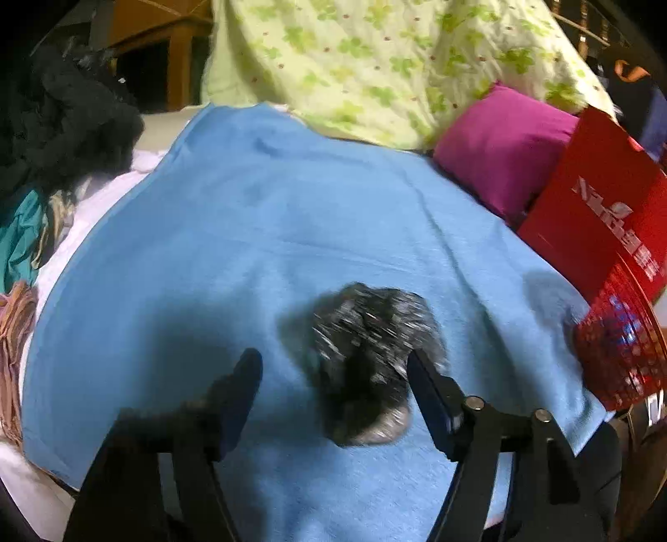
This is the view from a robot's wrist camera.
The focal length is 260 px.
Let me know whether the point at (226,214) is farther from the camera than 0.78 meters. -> no
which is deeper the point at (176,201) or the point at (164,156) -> the point at (164,156)
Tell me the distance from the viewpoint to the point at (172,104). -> 0.592 meters
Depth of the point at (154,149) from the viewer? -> 0.454 meters
